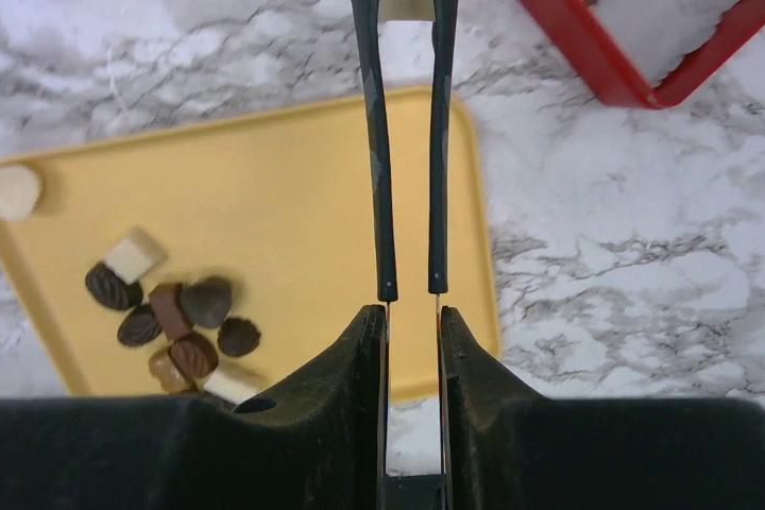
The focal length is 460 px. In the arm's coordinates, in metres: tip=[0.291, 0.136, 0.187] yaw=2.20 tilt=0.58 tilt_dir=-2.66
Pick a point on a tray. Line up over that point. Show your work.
Tray: at (244, 190)
Spot straight below the gripper: (399, 211)
Error right in the picture: about -0.099 m
Error up in the picture: about 0.017 m
Picture right, in the arm's axes = (cos(yaw), sin(yaw)) = (cos(2.20), sin(2.20)) = (-0.589, 0.808)
Picture up, in the arm's axes = (-sin(yaw), cos(yaw)) = (-0.808, -0.589)
Move = error right * picture right + error up * picture up = -0.099 * (-0.589, 0.808) + 0.017 * (-0.808, -0.589) = (0.045, -0.090) m
New position = tip + move = (0.291, 0.136) + (0.045, -0.090) = (0.336, 0.046) m
Distance to move = sqrt(0.045^2 + (-0.090)^2) = 0.101 m
Lined up already (within 0.02 m)? 0.101 >= 0.02, so no
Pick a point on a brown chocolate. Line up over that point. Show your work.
Brown chocolate: at (175, 324)
Spot straight below the gripper: (399, 211)
Error right in the picture: about -0.150 m
Error up in the picture: about -0.068 m
Picture right, in the arm's axes = (cos(yaw), sin(yaw)) = (cos(2.20), sin(2.20)) = (-0.589, 0.808)
Picture up, in the arm's axes = (-sin(yaw), cos(yaw)) = (-0.808, -0.589)
Move = error right * picture right + error up * picture up = -0.150 * (-0.589, 0.808) + (-0.068) * (-0.808, -0.589) = (0.143, -0.081) m
New position = tip + move = (0.291, 0.136) + (0.143, -0.081) = (0.434, 0.055) m
Distance to move = sqrt(0.143^2 + (-0.081)^2) = 0.164 m
Lined up already (within 0.02 m)? 0.164 >= 0.02, so no
